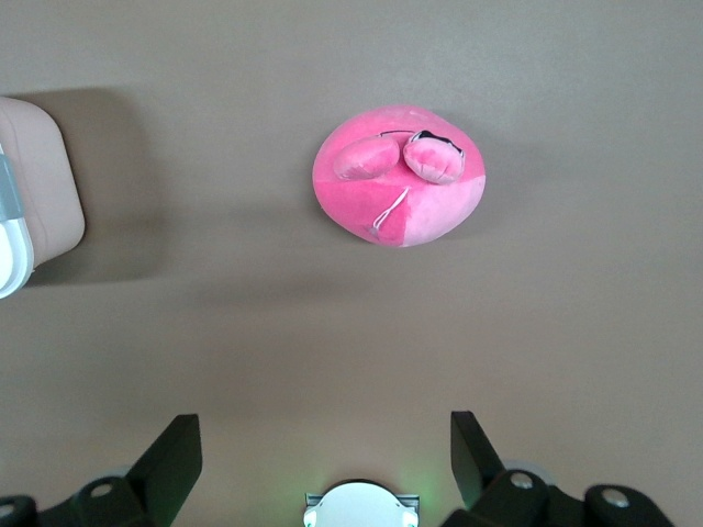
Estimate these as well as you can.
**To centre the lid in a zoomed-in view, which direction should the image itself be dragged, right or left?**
right

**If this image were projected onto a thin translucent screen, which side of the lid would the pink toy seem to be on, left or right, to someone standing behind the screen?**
left

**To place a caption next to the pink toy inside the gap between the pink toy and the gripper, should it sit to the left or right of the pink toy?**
left

